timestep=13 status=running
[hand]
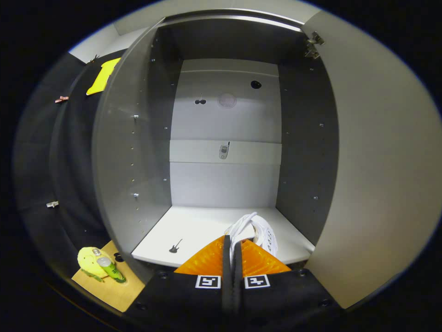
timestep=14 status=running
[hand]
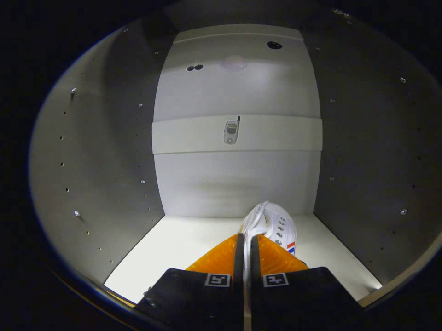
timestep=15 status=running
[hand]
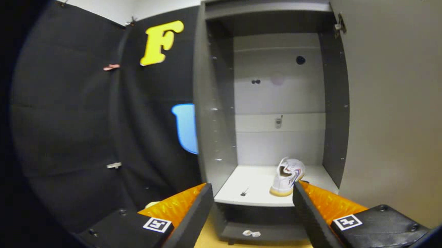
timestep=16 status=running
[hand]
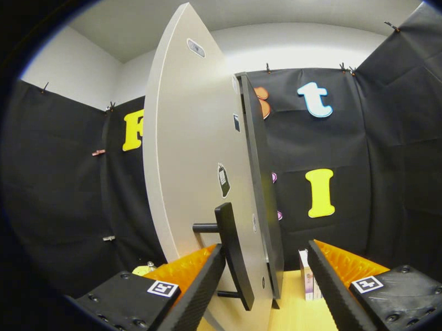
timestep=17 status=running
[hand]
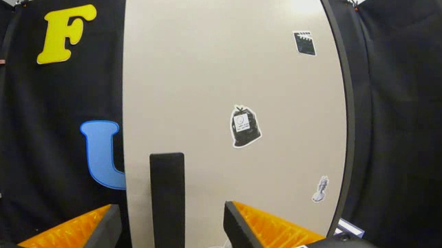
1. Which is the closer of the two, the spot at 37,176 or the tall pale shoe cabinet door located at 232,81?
tall pale shoe cabinet door located at 232,81
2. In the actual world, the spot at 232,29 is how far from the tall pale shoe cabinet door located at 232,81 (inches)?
2.7
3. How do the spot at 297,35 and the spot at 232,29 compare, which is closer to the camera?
spot at 232,29
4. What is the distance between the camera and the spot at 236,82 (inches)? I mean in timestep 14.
9.4
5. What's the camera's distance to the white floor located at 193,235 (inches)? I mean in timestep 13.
10.6
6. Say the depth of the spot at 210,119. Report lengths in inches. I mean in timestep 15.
16.5
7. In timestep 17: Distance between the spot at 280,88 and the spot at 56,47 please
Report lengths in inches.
27.3
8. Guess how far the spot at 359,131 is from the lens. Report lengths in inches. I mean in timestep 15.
10.0
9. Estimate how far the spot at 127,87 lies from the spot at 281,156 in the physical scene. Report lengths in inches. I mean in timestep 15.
32.4
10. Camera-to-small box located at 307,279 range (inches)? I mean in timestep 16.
17.1
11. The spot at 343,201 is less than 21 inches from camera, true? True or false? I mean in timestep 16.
false
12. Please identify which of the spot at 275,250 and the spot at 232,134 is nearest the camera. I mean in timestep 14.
spot at 275,250
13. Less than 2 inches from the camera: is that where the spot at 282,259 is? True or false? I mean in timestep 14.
false
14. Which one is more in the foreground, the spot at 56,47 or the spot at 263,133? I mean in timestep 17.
spot at 263,133
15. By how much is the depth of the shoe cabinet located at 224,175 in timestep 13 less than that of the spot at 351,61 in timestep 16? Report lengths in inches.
14.6
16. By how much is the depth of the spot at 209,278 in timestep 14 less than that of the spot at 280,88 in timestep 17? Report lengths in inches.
7.8
